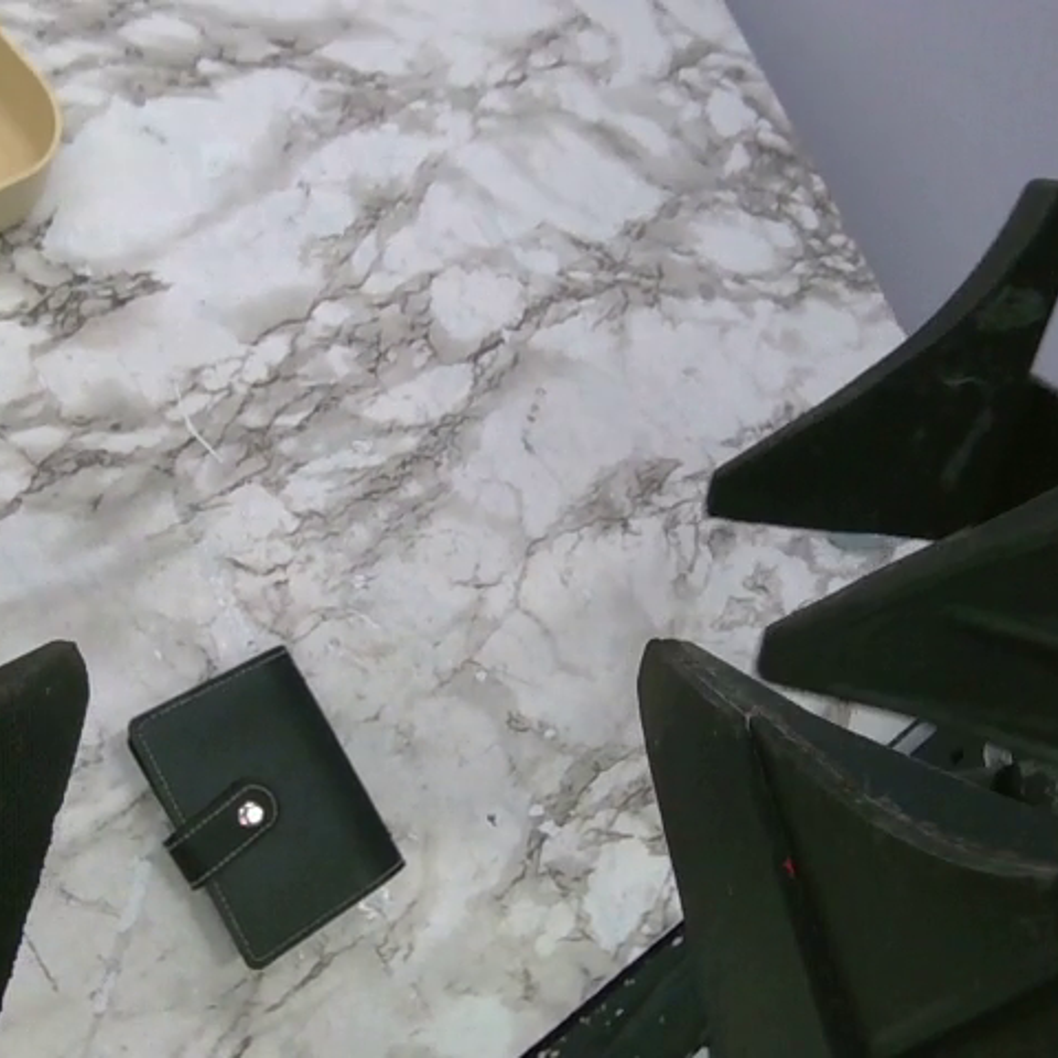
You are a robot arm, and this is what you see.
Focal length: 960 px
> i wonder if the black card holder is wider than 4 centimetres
Yes
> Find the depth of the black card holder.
36.7 centimetres
